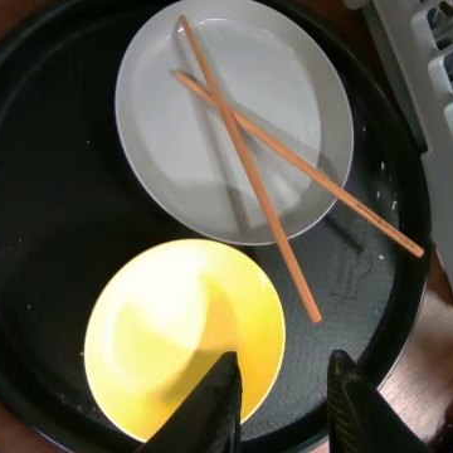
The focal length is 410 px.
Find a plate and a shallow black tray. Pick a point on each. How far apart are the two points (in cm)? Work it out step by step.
Plate: at (188, 307), depth ≈ 28.6 cm
Shallow black tray: at (44, 214), depth ≈ 25.4 cm
Gap across the image ≈ 10.5 cm
Depth gap = 28.6 − 25.4 = 3.2 cm
Distance = √(gap across the image² + depth gap²) = √(10.5² + 3.2²) = 11.0 cm
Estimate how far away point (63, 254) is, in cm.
25.7
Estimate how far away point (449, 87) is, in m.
0.34
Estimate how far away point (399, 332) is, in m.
0.36
